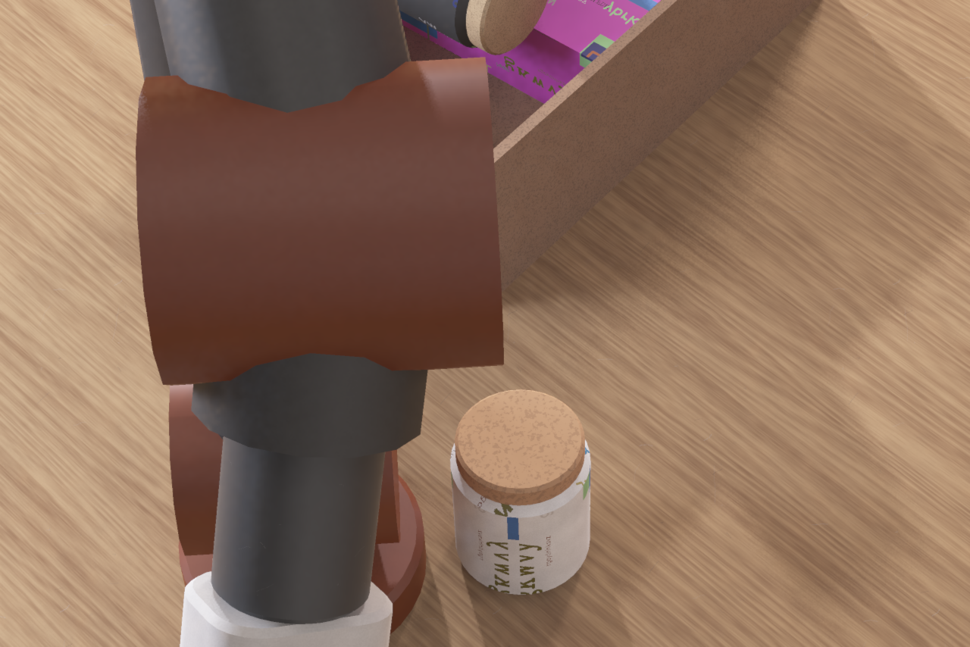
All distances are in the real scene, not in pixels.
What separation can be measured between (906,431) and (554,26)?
14.13 inches

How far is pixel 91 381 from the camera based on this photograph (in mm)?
1454

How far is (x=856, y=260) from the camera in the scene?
1500 millimetres

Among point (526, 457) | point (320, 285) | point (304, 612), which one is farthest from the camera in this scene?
point (526, 457)

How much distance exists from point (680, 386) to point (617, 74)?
20.0 cm

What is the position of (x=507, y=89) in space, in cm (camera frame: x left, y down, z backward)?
(-1.5, -16.0, -160.5)

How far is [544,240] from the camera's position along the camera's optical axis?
150.3cm

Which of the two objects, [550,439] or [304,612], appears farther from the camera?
[550,439]

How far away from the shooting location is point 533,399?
1306 mm

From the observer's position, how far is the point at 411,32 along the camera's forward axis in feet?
5.395

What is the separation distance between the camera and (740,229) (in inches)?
59.85

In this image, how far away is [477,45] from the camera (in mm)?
1509

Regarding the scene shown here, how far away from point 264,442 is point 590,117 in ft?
2.344

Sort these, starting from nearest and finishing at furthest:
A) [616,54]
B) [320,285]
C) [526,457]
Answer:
[320,285], [526,457], [616,54]

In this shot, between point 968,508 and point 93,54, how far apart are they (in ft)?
2.249

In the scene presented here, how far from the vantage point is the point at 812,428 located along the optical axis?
1.414 metres

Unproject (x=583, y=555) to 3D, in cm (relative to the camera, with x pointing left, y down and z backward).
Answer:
(-5.7, 13.3, -134.6)

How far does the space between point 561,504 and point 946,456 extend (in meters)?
0.260

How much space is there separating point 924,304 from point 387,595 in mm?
404

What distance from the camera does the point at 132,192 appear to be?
1.557 metres

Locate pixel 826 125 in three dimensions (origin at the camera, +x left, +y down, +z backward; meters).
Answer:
(-0.229, -0.133, -1.579)

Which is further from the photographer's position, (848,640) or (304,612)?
(848,640)
